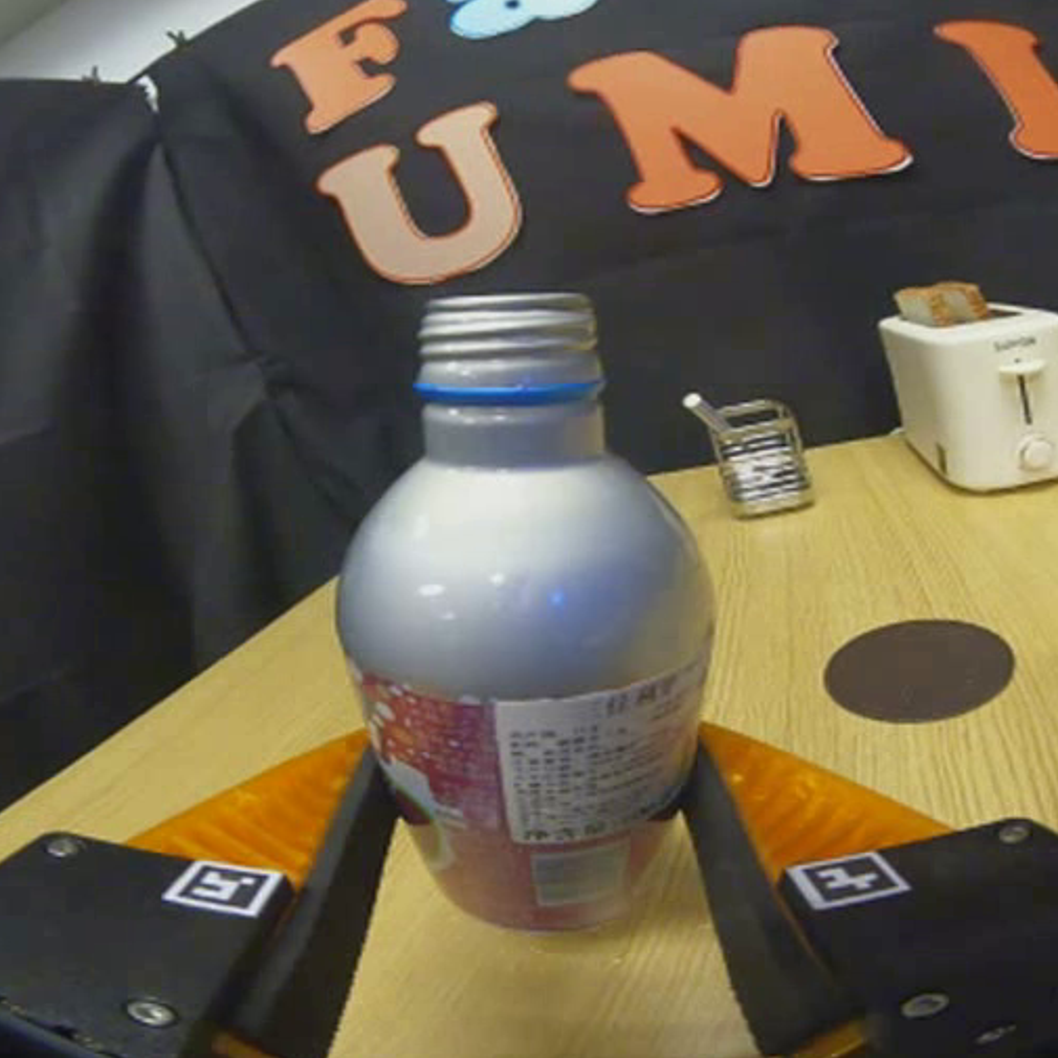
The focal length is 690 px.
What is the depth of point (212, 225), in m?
1.093
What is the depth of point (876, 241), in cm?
73.5
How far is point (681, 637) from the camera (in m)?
0.105
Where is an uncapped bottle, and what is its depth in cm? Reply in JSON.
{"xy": [526, 612], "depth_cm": 9.6}
